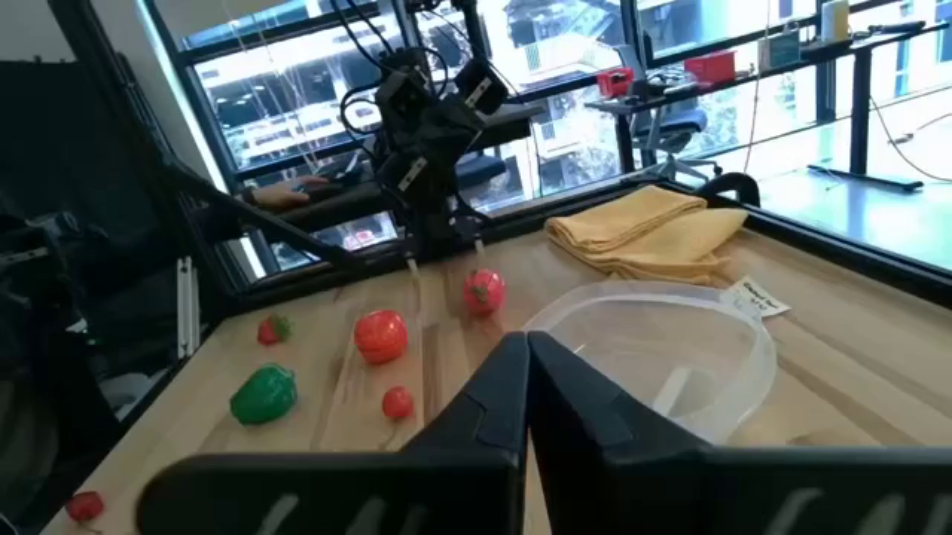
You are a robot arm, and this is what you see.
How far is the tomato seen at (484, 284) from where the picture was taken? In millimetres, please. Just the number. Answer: 527
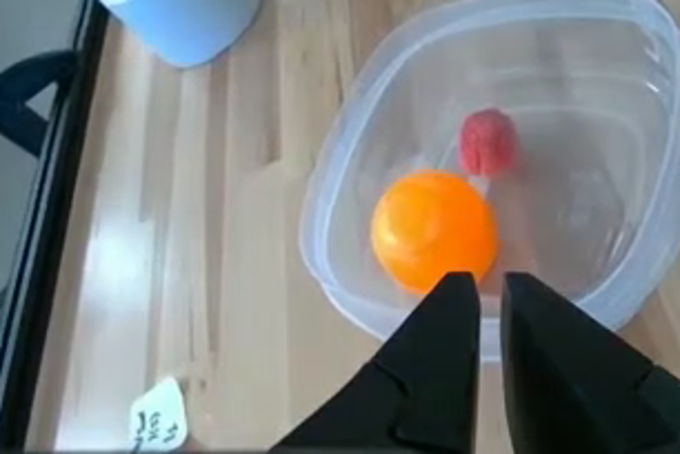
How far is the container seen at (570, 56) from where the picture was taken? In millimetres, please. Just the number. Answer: 365
